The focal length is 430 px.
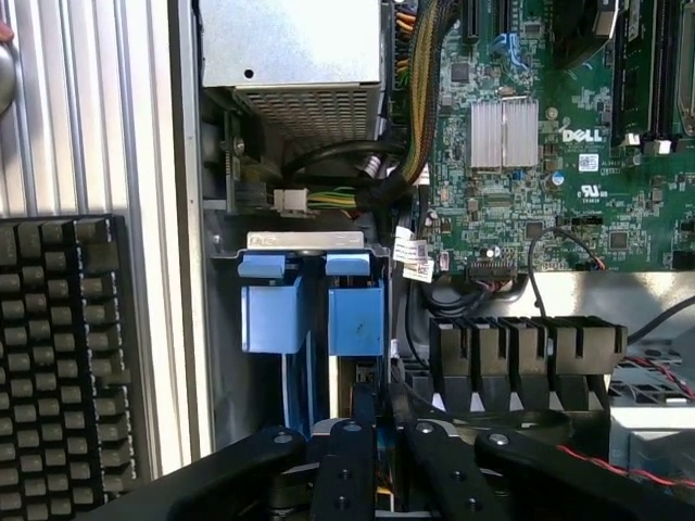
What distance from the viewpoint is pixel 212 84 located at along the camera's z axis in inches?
5.89

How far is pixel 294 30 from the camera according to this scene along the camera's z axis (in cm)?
14.7

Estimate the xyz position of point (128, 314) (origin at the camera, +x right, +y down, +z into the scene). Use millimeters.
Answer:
(-165, 37, 321)

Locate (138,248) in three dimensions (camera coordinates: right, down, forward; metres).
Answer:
(-0.163, -0.014, 0.332)

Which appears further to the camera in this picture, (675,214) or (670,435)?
(675,214)

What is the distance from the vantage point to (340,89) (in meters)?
0.153

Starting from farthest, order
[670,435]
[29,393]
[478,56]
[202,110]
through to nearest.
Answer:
[29,393]
[478,56]
[670,435]
[202,110]

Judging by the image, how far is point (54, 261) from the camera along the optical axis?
0.974 feet

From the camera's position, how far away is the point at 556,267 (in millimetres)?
298

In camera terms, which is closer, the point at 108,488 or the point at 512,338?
the point at 512,338

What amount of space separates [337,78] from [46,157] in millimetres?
291

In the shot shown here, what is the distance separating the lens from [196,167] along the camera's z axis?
149mm

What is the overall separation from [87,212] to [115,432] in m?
0.168

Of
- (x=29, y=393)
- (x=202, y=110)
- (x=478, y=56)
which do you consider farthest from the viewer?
(x=29, y=393)

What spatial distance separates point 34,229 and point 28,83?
0.391ft

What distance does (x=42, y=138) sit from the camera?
0.325 metres

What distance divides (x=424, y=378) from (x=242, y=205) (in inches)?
5.23

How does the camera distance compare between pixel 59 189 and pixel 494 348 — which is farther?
pixel 59 189

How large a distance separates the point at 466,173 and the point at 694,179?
6.12 inches

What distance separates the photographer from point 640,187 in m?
0.290

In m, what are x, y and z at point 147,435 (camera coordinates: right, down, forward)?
(-0.159, 0.135, 0.336)

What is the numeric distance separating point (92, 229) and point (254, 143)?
0.176 m

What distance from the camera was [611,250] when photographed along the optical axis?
29.5cm
